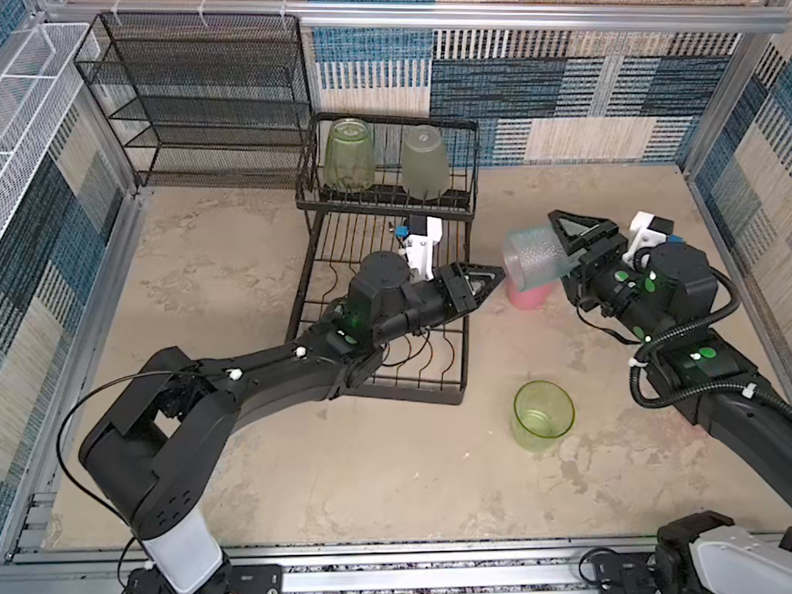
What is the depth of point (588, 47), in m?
1.065
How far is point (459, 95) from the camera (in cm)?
114.4
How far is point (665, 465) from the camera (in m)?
0.857
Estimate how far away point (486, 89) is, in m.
1.133
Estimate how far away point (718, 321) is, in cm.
59.9
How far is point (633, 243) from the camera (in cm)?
72.0
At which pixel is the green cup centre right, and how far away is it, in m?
(544, 412), 0.895 m
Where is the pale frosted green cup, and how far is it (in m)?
(425, 146), 0.856 m
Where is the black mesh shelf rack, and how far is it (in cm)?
(197, 99), 112.8 cm
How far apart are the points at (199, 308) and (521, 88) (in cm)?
72.7
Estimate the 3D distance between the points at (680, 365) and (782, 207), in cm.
58.1
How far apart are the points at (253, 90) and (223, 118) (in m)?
0.100
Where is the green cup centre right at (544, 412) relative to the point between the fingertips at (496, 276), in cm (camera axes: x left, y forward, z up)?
-9.0, 9.1, -21.6
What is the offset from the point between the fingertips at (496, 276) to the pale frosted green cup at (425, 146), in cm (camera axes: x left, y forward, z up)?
9.4, 5.2, 18.5
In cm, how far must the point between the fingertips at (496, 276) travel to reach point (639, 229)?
19.3
